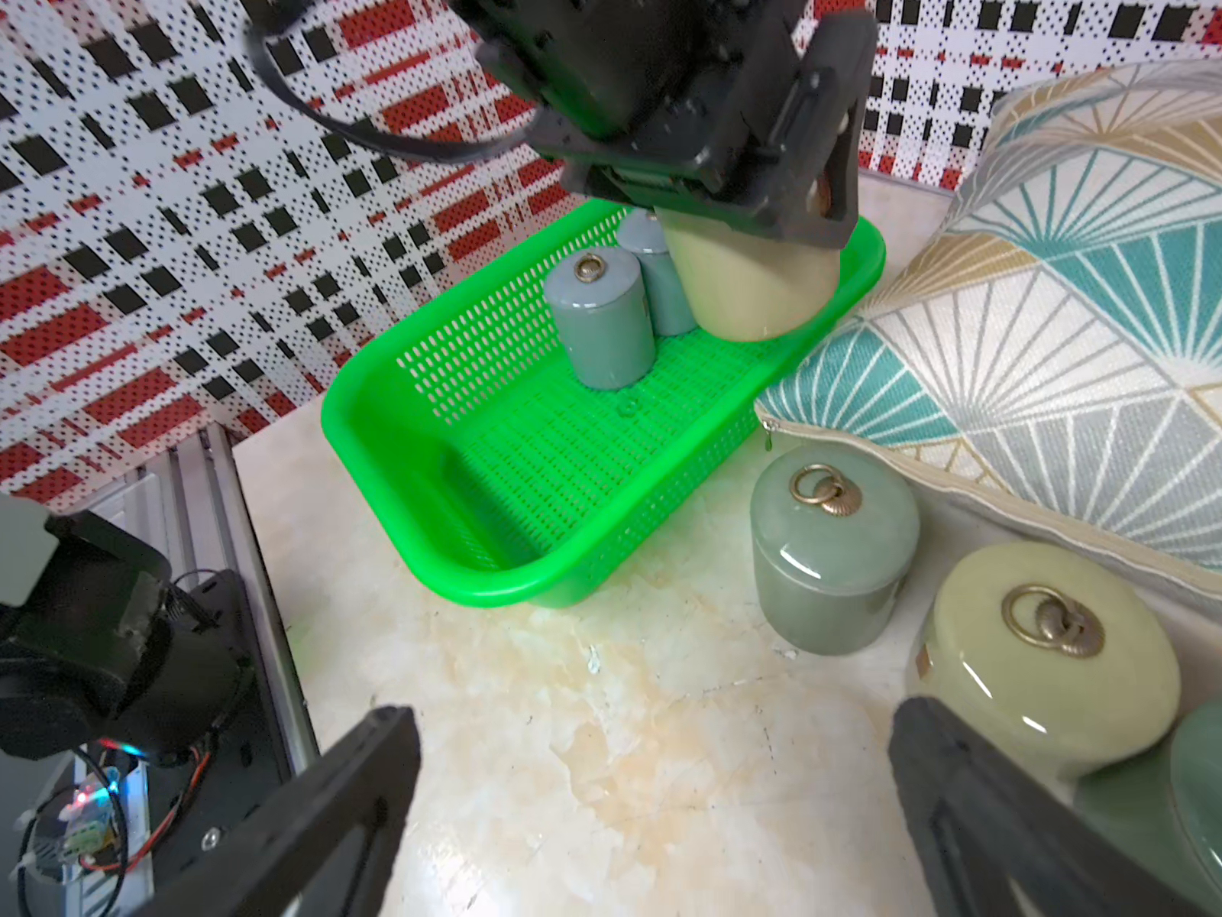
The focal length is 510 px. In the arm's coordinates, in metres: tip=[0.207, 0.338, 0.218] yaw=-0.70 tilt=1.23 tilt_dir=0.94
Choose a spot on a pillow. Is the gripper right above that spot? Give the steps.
Pillow: pixel (1110, 364)
Where the gripper would land: (721, 885)
Error right in the image ≈ 0.183 m
Error up in the image ≈ 0.143 m
Image right, in the arm's axes = (cos(yaw), sin(yaw)) = (cos(-0.70), sin(-0.70)) = (0.765, -0.644)
Image up, in the arm's axes = (-sin(yaw), cos(yaw)) = (0.644, 0.765)
Move = error right × image right + error up × image up = 0.183 × (0.765, -0.644) + 0.143 × (0.644, 0.765) = (0.232, -0.008) m
Goal = tip + move = (0.207, 0.338) + (0.232, -0.008) = (0.439, 0.330) m
Length of the move = √(0.232² + (-0.008)²) = 0.232 m
Lined up (within 0.02 m)? 0.232 ≥ 0.02, so no
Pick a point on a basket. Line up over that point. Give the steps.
Basket: pixel (519, 475)
Where the gripper would land: (721, 885)
Error right in the image ≈ -0.139 m
Error up in the image ≈ 0.243 m
Image right, in the arm's axes = (cos(yaw), sin(yaw)) = (cos(-0.70), sin(-0.70)) = (0.765, -0.644)
Image up, in the arm's axes = (-sin(yaw), cos(yaw)) = (0.644, 0.765)
Move = error right × image right + error up × image up = -0.139 × (0.765, -0.644) + 0.243 × (0.644, 0.765) = (0.050, 0.275) m
Goal = tip + move = (0.207, 0.338) + (0.050, 0.275) = (0.257, 0.613) m
Length of the move = √(0.050² + 0.275²) = 0.280 m
Lined up to begin with (within 0.02 m)? 0.280 ≥ 0.02, so no
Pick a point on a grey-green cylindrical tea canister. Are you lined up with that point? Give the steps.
Grey-green cylindrical tea canister: pixel (835, 513)
Where the gripper would land: (721, 885)
Error right in the image ≈ 0.072 m
Error up in the image ≈ 0.121 m
Image right, in the arm's axes = (cos(yaw), sin(yaw)) = (cos(-0.70), sin(-0.70)) = (0.765, -0.644)
Image up, in the arm's axes = (-sin(yaw), cos(yaw)) = (0.644, 0.765)
Move = error right × image right + error up × image up = 0.072 × (0.765, -0.644) + 0.121 × (0.644, 0.765) = (0.133, 0.046) m
Goal = tip + move = (0.207, 0.338) + (0.133, 0.046) = (0.340, 0.384) m
Length of the move = √(0.133² + 0.046²) = 0.141 m
Lined up (within 0.02 m)? 0.141 ≥ 0.02, so no
